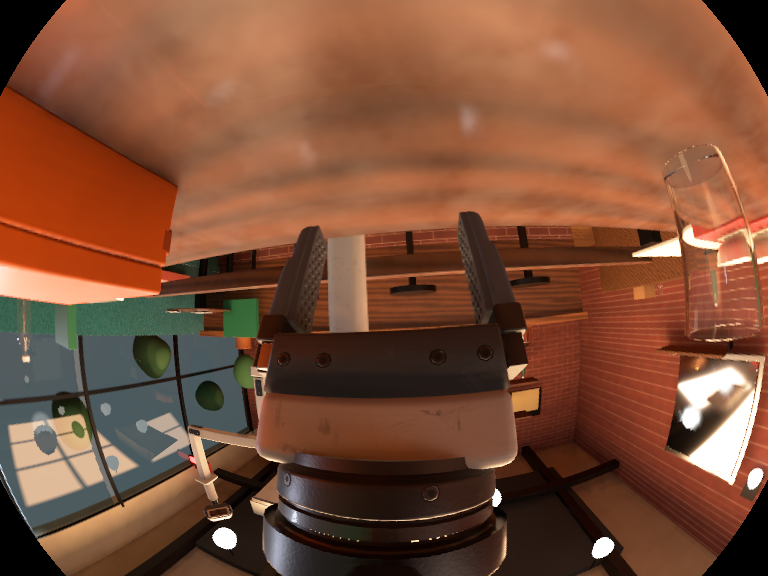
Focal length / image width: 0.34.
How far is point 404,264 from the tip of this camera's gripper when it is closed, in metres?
0.618

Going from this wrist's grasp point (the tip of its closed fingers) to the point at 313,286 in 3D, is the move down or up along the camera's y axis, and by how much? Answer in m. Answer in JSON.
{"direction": "down", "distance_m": 0.029}

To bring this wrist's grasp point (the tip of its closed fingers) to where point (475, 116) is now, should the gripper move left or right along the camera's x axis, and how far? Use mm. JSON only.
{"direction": "right", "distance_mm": 32}

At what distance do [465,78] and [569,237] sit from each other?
8.479ft

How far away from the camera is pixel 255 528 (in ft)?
5.937

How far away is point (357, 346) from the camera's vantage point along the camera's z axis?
0.071m

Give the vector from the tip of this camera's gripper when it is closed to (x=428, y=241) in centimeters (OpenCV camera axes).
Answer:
(37.1, -36.1, 200.0)

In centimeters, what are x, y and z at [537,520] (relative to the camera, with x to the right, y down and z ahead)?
(173.9, 263.4, 169.7)

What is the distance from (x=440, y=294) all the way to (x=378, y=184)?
6.640 feet

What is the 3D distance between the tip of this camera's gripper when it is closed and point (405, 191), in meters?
0.034

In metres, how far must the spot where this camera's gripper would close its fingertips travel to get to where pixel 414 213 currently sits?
0.059

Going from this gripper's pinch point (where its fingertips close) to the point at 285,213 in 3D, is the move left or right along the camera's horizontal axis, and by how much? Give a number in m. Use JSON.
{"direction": "left", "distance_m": 0.069}

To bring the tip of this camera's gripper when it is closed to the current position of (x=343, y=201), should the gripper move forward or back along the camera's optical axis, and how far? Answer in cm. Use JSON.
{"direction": "forward", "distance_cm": 2.6}

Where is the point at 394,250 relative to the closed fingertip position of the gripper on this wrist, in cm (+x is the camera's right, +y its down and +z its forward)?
(8.7, -29.1, 206.5)

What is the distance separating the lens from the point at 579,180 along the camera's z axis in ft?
0.380

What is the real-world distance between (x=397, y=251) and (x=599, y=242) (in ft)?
7.129

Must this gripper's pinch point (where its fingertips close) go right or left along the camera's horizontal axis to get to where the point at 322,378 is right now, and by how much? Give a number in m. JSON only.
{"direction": "left", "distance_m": 0.019}

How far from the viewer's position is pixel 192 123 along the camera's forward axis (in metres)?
0.064

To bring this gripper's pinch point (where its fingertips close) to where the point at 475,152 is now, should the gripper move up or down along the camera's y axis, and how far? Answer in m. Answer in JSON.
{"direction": "up", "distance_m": 0.034}

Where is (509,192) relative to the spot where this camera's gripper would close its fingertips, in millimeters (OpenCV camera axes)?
(76, -31, 15)
